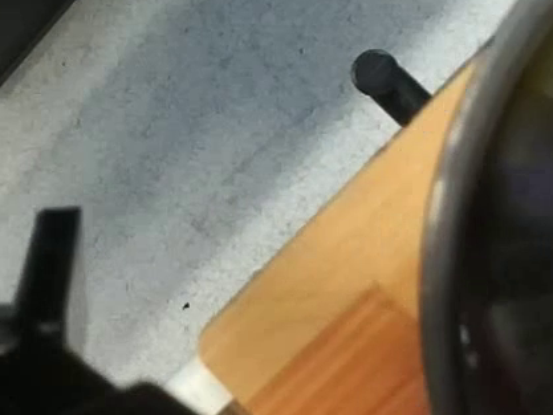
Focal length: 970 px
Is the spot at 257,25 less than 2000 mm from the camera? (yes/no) yes
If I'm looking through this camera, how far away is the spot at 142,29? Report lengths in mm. 752 mm
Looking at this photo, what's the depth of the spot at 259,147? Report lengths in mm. 740 mm
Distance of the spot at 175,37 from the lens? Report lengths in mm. 747 mm
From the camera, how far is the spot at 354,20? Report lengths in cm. 72 cm
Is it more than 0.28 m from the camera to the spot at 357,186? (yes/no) no
